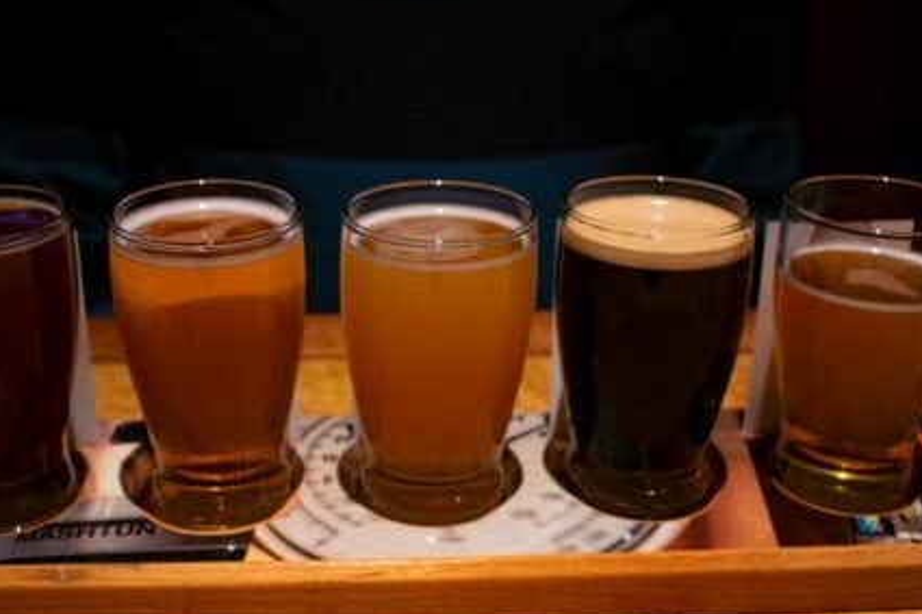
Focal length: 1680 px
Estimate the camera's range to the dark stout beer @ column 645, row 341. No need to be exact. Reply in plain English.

About 51 centimeters.

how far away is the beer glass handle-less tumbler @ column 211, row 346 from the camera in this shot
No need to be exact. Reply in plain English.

50 centimeters, roughly.

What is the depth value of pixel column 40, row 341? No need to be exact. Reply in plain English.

The depth is 51 centimeters.

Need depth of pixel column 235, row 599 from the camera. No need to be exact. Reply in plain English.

Maybe 48 centimeters.

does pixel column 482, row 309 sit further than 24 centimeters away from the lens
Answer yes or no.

yes

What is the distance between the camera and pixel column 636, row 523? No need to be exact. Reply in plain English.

Roughly 51 centimeters from the viewpoint.

